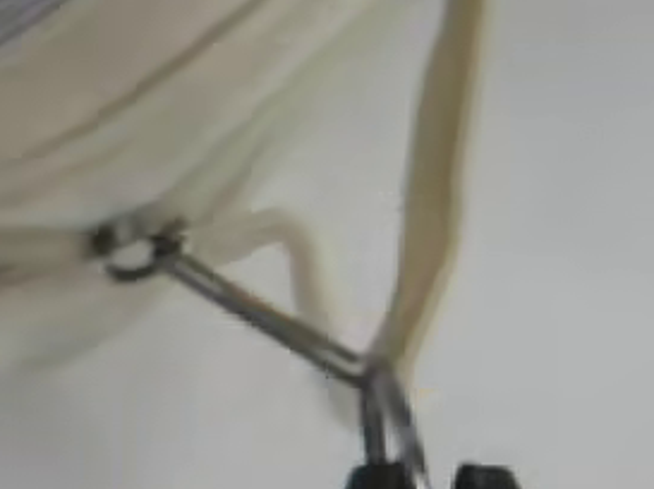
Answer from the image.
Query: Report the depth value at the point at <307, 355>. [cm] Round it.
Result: 24
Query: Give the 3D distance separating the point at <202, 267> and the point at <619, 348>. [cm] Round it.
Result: 9
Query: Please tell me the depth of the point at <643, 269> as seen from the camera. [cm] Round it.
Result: 25
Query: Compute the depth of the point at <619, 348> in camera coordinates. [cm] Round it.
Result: 25
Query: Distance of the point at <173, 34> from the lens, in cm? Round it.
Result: 24
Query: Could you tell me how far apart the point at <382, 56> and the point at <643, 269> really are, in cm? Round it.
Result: 7
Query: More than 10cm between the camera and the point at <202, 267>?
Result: Yes.
